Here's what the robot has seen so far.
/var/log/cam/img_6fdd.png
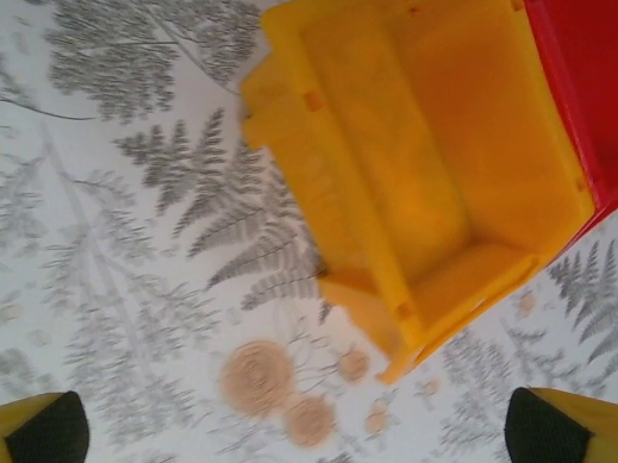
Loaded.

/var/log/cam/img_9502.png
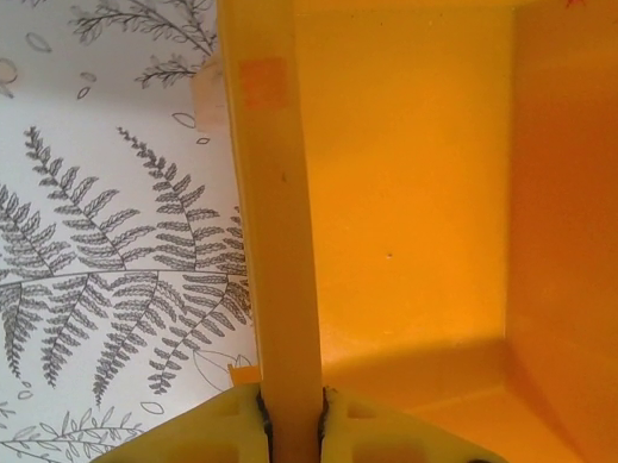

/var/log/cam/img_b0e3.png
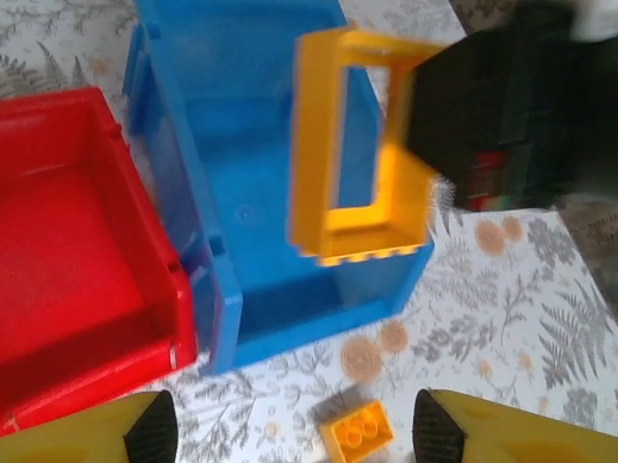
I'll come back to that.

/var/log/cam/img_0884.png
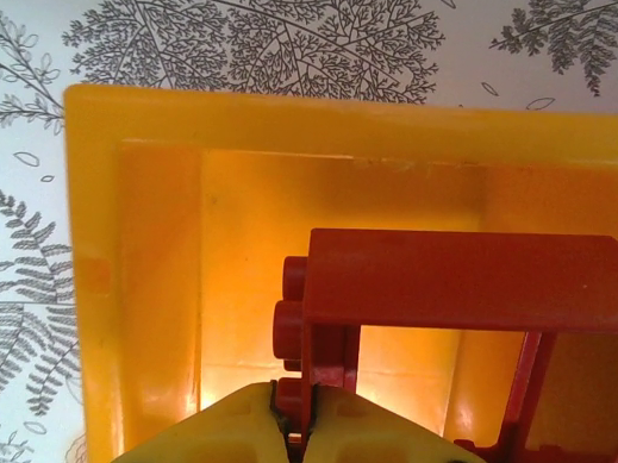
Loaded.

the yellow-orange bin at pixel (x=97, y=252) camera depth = 3.7 inches
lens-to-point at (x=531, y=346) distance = 4.2 inches
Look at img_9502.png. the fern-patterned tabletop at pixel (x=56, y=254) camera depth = 6.2 inches
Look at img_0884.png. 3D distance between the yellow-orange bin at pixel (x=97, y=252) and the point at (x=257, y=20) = 3.7 inches
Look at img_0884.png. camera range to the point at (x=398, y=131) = 3.4 inches
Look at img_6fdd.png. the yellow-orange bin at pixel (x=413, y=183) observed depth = 11.0 inches
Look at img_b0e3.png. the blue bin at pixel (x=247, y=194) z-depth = 15.3 inches
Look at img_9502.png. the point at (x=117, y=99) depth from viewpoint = 6.1 inches
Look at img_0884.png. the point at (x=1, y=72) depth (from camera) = 5.9 inches
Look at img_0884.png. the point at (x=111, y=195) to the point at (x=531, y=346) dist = 3.8 inches
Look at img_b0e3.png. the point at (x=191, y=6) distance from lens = 11.7 inches
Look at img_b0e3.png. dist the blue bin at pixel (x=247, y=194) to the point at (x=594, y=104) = 11.0 inches
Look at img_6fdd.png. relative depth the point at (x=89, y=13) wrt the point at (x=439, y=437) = -3.3 inches
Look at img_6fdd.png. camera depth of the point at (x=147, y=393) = 8.6 inches
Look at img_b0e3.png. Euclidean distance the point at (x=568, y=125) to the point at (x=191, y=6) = 9.5 inches
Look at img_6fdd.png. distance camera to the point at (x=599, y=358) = 13.8 inches
